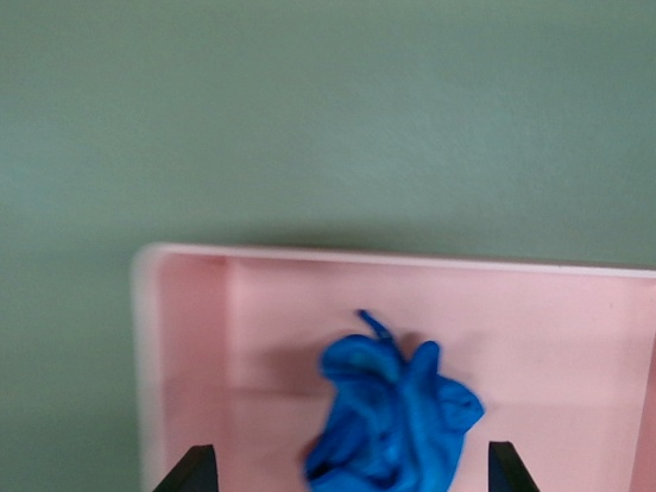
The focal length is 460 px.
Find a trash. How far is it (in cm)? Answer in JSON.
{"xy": [392, 436], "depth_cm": 28.7}
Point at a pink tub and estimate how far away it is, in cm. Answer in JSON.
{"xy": [560, 341], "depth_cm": 32.0}
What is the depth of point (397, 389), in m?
0.287
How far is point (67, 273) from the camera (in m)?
0.310
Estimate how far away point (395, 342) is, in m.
0.306
